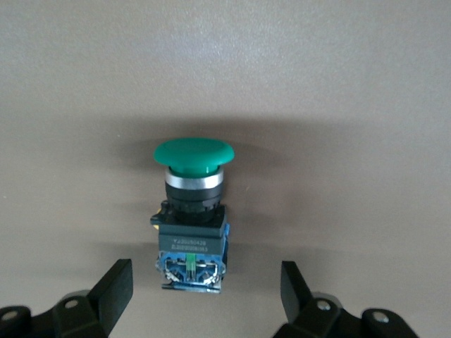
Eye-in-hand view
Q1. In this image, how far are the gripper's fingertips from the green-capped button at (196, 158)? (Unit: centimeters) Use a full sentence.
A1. From the end effector fingertips to the green-capped button at (196, 158) it is 7.6 centimeters.

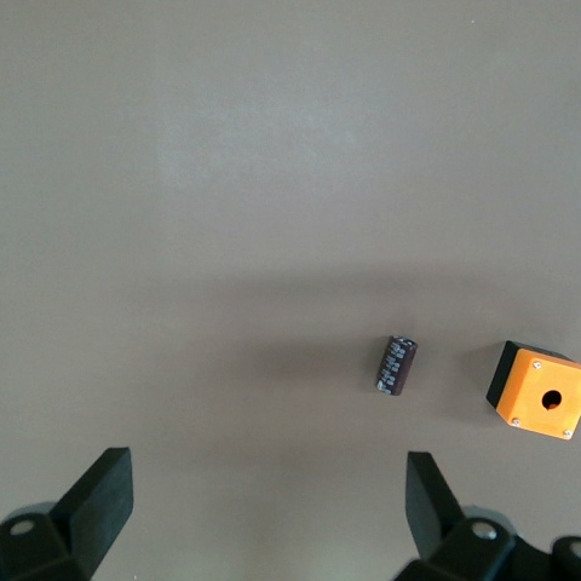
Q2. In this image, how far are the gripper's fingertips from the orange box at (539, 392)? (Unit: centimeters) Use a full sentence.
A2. From the end effector fingertips to the orange box at (539, 392) it is 41.0 centimeters.

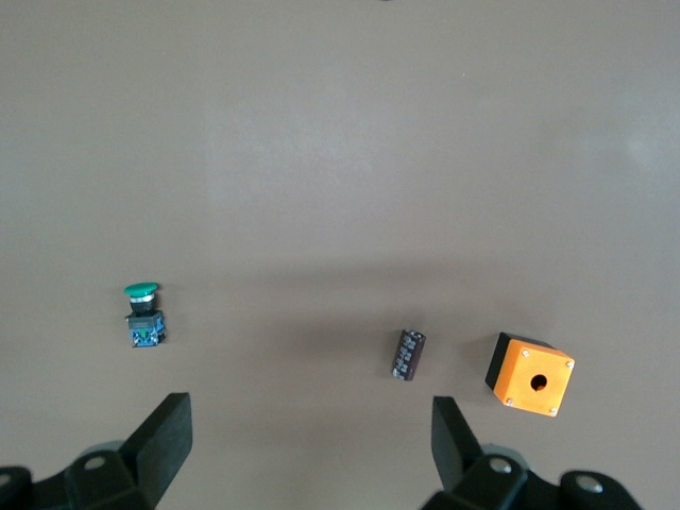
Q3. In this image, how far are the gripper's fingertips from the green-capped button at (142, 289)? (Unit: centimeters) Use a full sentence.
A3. From the end effector fingertips to the green-capped button at (142, 289) it is 41.9 centimeters.

